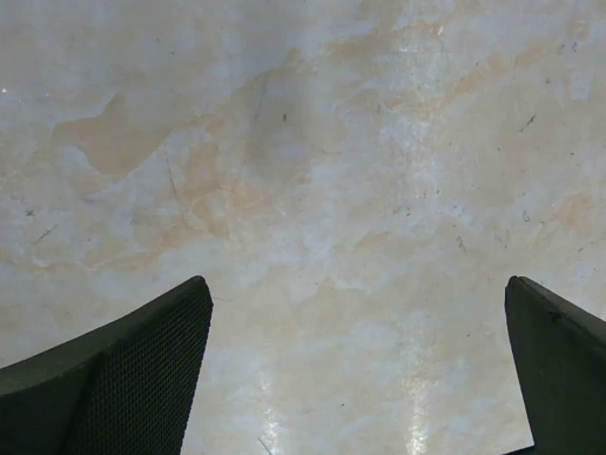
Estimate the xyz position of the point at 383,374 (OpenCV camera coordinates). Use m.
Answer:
(0.046, 0.084, 0.286)

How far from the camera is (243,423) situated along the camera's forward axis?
11.11 inches

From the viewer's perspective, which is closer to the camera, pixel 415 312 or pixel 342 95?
pixel 342 95

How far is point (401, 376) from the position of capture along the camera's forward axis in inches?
11.42

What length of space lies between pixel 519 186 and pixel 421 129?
6.6cm

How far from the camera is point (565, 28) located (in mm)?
225

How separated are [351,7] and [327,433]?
0.228 metres

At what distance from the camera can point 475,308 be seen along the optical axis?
0.918 ft

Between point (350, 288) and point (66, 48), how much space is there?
6.34 inches

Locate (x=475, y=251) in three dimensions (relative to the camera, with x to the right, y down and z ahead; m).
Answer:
(0.093, 0.013, 0.265)

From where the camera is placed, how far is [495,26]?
219mm

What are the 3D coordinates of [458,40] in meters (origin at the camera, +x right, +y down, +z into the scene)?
(0.069, -0.083, 0.219)

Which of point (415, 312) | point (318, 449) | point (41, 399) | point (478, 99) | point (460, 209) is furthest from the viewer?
point (318, 449)

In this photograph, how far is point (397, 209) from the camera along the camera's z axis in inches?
9.71

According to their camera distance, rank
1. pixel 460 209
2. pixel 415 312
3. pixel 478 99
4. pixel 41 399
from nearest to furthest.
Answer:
pixel 41 399
pixel 478 99
pixel 460 209
pixel 415 312

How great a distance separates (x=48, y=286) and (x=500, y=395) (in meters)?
0.262

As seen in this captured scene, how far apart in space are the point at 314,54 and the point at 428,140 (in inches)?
2.64

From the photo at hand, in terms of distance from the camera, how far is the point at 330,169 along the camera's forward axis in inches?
9.16

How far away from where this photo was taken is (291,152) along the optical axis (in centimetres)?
22.6

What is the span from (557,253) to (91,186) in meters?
0.241

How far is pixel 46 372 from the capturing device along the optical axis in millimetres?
85

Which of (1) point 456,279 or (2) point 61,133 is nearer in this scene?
(2) point 61,133
